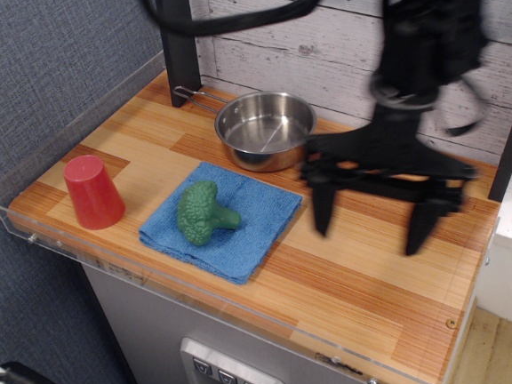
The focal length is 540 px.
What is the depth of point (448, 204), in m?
0.320
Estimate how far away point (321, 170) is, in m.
0.319
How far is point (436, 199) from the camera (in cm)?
30.9
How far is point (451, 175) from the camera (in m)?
0.303
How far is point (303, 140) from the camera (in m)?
0.315
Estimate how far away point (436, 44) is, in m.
0.255
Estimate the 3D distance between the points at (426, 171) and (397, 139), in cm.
2.7
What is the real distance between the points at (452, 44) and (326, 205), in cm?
12.1
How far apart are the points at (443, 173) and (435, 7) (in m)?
0.089
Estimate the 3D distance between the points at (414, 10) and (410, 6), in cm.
0.4
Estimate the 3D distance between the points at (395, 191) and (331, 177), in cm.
3.9
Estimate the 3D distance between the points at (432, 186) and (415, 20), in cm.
9.8
